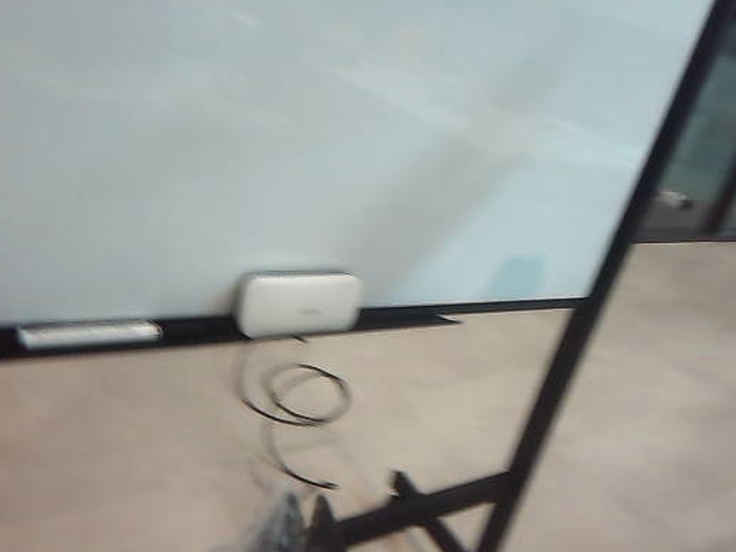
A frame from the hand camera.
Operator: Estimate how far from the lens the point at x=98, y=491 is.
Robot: 50.6 inches.
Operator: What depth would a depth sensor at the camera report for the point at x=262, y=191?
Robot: 23.2 inches.
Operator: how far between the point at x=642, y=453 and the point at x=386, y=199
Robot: 60.9 inches.
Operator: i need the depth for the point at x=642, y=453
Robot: 73.9 inches.
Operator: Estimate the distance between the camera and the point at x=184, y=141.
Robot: 20.9 inches.
